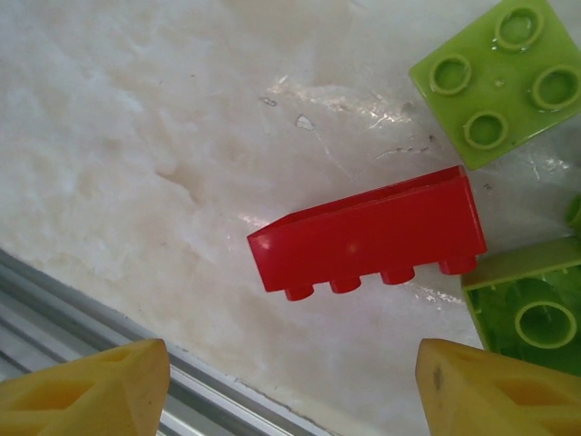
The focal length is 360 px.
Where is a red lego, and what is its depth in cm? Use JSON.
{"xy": [368, 234], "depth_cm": 9.4}
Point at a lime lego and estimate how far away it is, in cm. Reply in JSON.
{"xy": [496, 77], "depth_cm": 8.5}
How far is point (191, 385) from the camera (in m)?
0.178
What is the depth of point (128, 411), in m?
0.072
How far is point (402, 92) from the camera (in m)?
0.112
